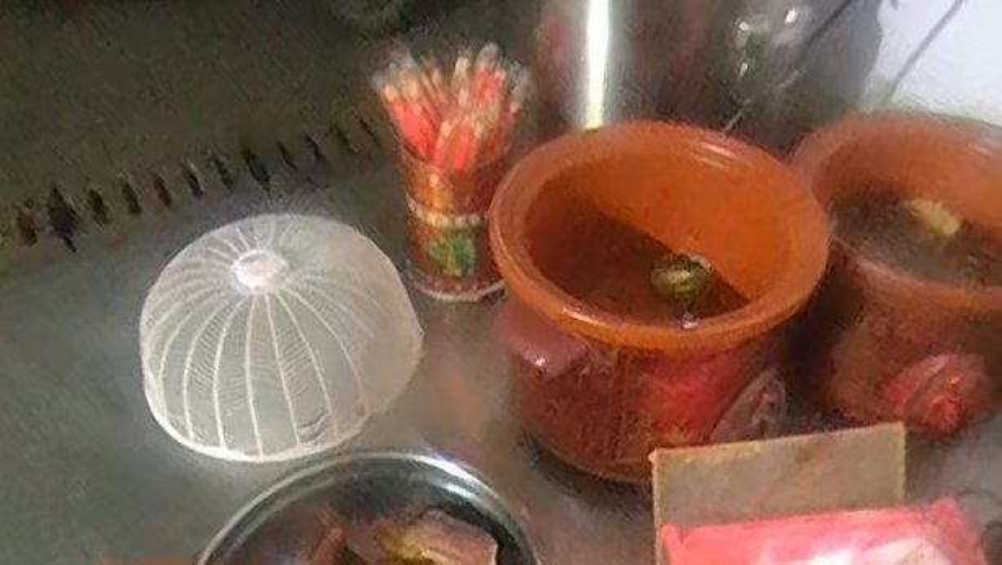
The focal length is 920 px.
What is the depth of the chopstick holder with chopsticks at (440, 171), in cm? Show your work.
Edges: (458, 50), (481, 298)
Actual span ≈ 23.5 cm
Apparent span = sqrt((481 - 458)^2 + (298 - 50)^2) = 249 px
Depth = focal length * actual span / apparent span = 920 * 23.5 / 249 = 86.8 cm
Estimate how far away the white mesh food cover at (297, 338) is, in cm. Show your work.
Edges: (138, 332), (424, 332)
Actual span ≈ 24.6 cm
Apparent span = 424 - 138 = 286 px
Depth = focal length * actual span / apparent span = 920 * 24.6 / 286 = 79.1 cm
